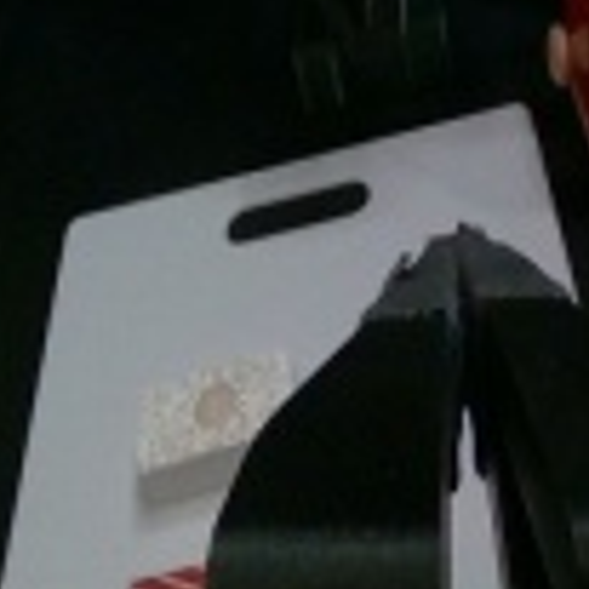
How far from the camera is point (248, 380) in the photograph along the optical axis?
460mm

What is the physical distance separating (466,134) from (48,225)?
0.274m

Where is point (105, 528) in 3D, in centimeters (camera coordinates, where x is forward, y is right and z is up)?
(45.9, -9.0, -8.4)

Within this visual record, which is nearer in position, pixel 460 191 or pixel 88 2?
pixel 460 191

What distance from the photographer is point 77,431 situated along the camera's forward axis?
49.9 cm

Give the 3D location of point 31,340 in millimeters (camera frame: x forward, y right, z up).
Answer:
(550, -151, -19)

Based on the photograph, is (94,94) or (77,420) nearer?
(77,420)

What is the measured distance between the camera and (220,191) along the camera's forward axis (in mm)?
577

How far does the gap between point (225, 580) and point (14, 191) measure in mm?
597

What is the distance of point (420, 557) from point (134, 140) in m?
0.579

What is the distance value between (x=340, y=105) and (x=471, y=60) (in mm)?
90

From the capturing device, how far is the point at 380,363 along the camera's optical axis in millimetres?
100

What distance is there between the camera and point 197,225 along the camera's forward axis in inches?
22.19

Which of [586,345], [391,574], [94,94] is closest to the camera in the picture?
[391,574]

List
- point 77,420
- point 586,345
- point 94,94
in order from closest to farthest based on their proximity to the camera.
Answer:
point 586,345 < point 77,420 < point 94,94

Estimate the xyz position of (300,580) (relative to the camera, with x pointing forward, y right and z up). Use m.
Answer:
(0.075, 0.001, -0.017)

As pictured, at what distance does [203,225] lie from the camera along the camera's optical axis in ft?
1.844

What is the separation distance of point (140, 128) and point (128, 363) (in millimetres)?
170

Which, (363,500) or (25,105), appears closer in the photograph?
(363,500)

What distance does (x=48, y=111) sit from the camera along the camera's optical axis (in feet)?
2.239

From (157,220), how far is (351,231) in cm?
13.2

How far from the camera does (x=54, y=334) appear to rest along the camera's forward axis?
54.7 cm

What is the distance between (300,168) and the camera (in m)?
0.566
